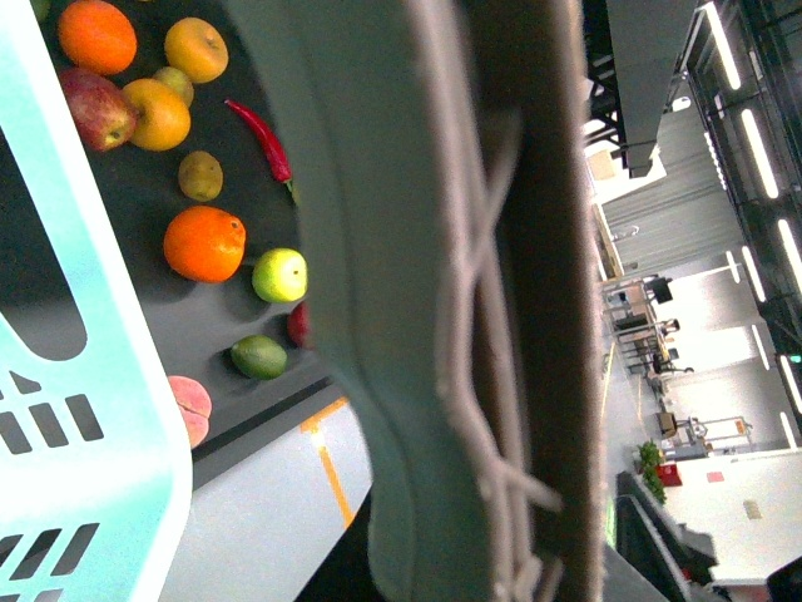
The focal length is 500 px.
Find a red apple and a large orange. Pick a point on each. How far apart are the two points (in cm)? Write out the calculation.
Red apple: pixel (104, 116), depth ≈ 50.6 cm
Large orange: pixel (204, 238), depth ≈ 57.2 cm
Gap across the image ≈ 14.1 cm
Depth gap = 57.2 - 50.6 = 6.6 cm
Straight-line distance = sqrt(gap across the image^2 + depth gap^2) = sqrt(14.1^2 + 6.6^2) = 15.6 cm
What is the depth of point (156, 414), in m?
0.209
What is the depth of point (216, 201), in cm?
68.5
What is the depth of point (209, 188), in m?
0.644
